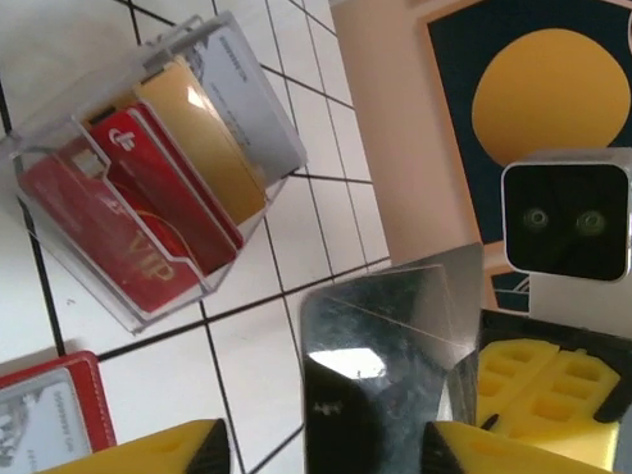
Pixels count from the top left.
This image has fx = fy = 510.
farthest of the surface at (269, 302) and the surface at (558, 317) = the surface at (269, 302)
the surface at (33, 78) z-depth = 0.241 m
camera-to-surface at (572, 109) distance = 0.630 m
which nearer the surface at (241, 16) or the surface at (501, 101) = the surface at (241, 16)
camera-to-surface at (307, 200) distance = 0.479 m
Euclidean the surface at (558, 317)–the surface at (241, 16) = 0.375 m
